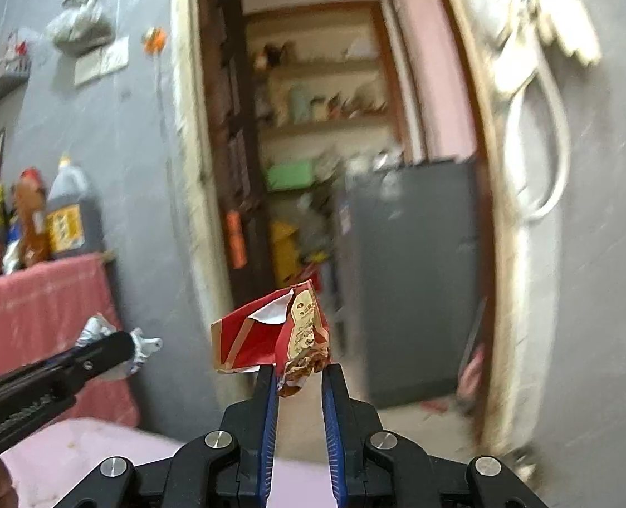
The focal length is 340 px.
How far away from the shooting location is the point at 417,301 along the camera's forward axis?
1.114 metres

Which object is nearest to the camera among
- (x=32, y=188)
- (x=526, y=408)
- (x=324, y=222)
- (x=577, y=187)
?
(x=577, y=187)

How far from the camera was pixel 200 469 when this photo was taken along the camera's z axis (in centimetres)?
6.0

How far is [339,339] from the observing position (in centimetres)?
167.9

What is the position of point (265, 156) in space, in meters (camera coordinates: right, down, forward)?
(-0.277, -0.591, 2.001)

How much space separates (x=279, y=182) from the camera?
1.809 meters

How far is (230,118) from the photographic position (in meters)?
1.491

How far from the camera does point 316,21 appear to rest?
1.847 metres

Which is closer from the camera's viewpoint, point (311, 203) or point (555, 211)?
point (555, 211)

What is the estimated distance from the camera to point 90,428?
0.372 m

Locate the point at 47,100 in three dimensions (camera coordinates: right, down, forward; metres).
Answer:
(-0.730, -0.457, 0.675)

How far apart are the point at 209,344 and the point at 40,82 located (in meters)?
0.916

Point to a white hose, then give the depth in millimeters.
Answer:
(542, 148), 653 millimeters

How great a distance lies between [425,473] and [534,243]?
812 millimetres

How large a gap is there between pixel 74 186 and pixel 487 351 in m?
1.146

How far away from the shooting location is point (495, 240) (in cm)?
76.9

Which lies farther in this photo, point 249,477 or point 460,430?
point 460,430

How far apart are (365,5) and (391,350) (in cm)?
200.2
